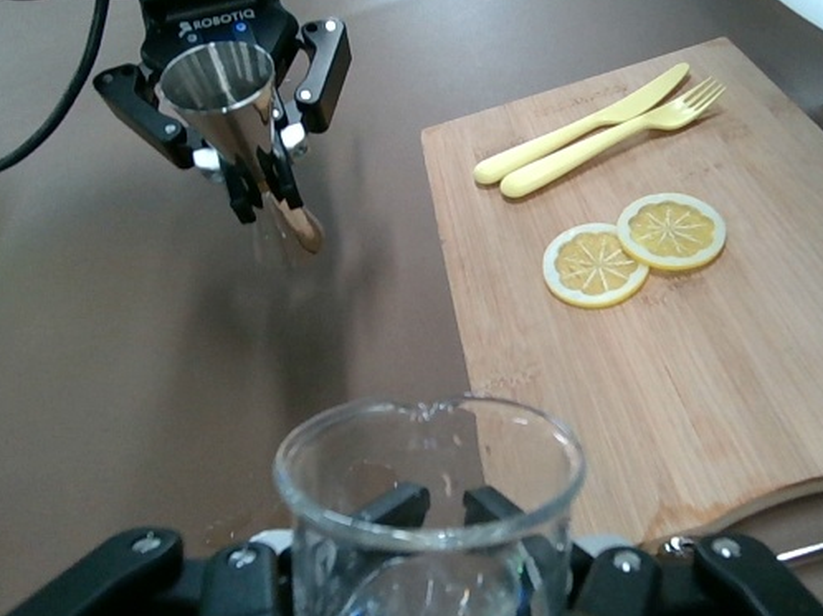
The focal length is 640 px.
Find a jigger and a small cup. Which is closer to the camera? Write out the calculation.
Jigger: pixel (217, 85), depth ≈ 27.4 cm
Small cup: pixel (430, 506), depth ≈ 14.2 cm
Comparison: 14.2 < 27.4
Answer: small cup
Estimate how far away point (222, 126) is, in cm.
26.4
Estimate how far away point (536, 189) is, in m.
0.398
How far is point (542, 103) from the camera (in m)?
0.465
